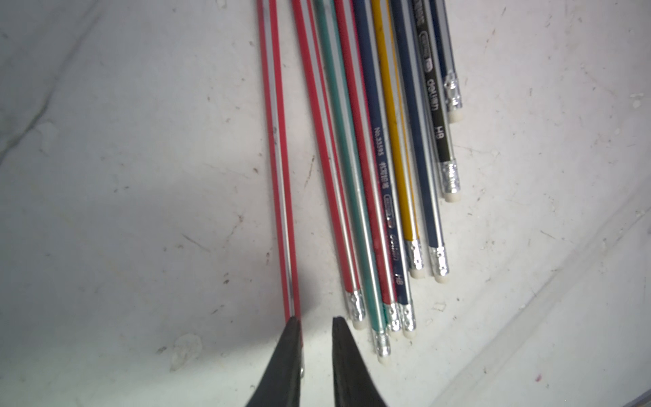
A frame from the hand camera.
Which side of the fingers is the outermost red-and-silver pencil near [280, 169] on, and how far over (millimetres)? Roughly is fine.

17 mm to the left

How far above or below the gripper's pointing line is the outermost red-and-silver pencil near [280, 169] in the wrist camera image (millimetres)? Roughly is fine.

55 mm up

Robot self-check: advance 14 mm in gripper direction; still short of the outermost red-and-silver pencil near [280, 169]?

yep

